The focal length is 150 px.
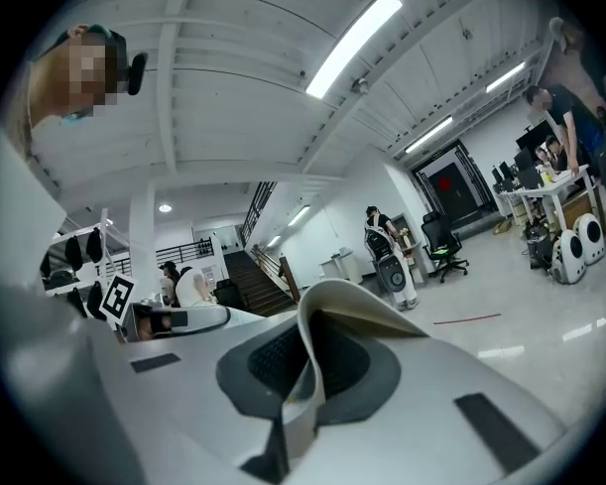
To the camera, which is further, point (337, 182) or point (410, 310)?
point (337, 182)

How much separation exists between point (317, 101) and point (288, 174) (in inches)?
48.41

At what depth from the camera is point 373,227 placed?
6.008 feet

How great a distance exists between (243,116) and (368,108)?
185.3 centimetres

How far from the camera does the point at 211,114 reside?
1233 millimetres

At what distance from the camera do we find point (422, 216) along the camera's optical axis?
8.566ft

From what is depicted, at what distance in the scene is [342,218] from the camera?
362.7cm

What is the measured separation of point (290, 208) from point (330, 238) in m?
1.442

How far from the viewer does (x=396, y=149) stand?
2797 mm

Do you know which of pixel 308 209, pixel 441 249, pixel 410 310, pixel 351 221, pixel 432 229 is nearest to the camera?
pixel 410 310

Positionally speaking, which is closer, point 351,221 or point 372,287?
point 372,287

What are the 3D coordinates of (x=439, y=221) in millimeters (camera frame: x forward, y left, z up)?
(2122, -2491, 372)

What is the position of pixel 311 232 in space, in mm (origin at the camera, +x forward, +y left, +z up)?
(4691, -279, 311)

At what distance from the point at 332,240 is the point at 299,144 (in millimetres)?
2573

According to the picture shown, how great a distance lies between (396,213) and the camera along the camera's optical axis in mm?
2535

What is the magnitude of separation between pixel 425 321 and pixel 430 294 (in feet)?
2.288

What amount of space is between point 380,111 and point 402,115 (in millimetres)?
602

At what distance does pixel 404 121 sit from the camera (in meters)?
2.083

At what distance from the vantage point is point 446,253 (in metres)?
1.747

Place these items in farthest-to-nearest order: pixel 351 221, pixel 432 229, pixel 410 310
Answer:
pixel 351 221
pixel 432 229
pixel 410 310

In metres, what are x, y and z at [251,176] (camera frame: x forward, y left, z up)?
(2.180, 0.813, 1.028)

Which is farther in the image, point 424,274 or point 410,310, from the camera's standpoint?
point 424,274

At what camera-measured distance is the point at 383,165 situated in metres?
2.526
